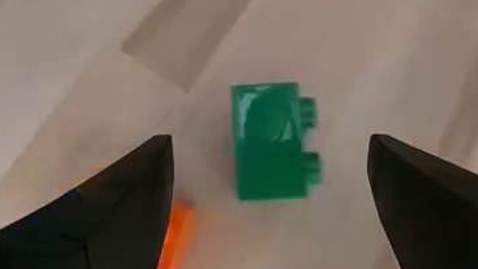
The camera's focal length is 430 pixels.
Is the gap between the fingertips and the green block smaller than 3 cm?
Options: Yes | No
Yes

